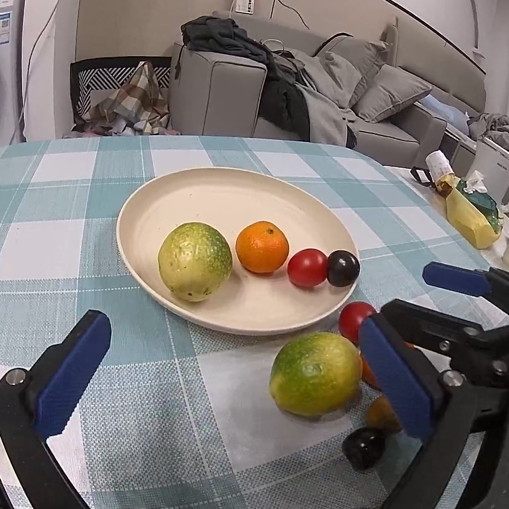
The green-yellow fruit at pixel [195, 256] is approximately 46 mm in width.
Between the green-yellow fruit at pixel [195, 256] and the red fruit at pixel [308, 265], the nearer to the camera turns out to be the green-yellow fruit.
The z-distance from the camera to the orange fruit at pixel [262, 245] is 215 mm.
The red fruit at pixel [308, 265] measures 30 mm across.
